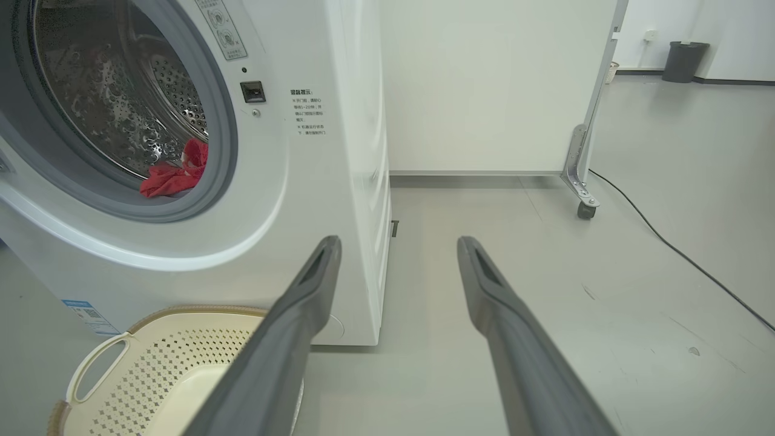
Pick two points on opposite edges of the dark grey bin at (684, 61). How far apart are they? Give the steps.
True size ≈ 28.2 cm
Edges: (667, 57), (698, 65)
Size in the image = √((698 - 667)² + (65 - 57)²) = 32 px
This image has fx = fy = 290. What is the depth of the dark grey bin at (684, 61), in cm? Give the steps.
Depth = focal length × true size / size in the image = 290 × 28.2 / 32 = 255.6 cm
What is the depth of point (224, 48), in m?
0.281
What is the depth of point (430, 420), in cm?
46.1
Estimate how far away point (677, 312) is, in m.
0.586
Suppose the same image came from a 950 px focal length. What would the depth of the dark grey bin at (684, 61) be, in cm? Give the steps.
Depth = focal length × true size / size in the image = 950 × 28.2 / 32 = 837.2 cm
